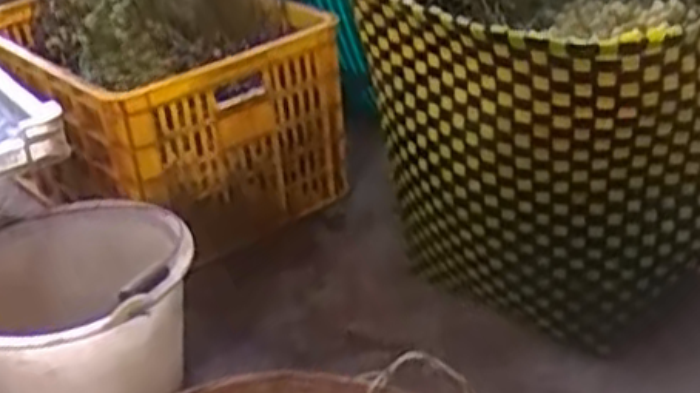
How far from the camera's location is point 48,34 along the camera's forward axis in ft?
5.44

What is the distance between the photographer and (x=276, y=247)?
1.46 meters

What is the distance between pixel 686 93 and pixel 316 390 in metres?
0.49

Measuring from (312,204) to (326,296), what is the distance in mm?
208

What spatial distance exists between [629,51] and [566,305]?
0.36 meters

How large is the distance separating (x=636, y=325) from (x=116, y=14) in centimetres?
79.1

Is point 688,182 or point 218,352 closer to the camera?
point 688,182

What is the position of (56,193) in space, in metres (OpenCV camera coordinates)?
(-0.489, -0.005, 1.620)

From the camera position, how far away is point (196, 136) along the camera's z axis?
1346 mm

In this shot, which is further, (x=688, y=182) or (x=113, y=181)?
(x=113, y=181)

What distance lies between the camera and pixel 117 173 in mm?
1341

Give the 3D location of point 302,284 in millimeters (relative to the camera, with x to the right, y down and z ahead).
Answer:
(-69, 127, 1422)

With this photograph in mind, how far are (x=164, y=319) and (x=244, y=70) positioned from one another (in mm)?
422

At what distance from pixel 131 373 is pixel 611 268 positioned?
1.871 ft

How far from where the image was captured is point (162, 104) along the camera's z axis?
128.5 centimetres

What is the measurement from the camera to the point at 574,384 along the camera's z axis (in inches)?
46.75

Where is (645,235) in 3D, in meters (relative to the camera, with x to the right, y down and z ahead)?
(0.336, 0.044, 1.141)

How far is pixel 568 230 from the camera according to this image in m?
1.15

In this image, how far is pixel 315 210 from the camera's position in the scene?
158.7 cm

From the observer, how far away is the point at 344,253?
63.11 inches

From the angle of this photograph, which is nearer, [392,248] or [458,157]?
[458,157]
